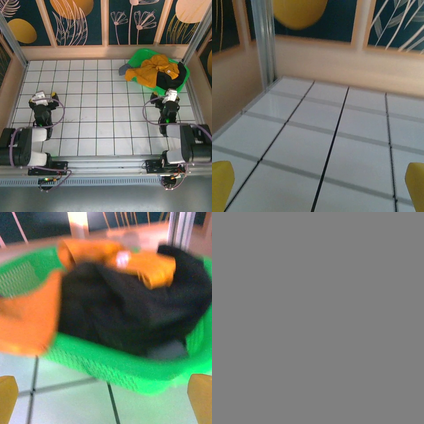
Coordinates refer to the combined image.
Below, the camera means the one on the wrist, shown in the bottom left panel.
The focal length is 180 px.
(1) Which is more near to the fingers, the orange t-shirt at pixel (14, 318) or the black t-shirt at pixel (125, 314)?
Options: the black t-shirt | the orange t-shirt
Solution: the black t-shirt
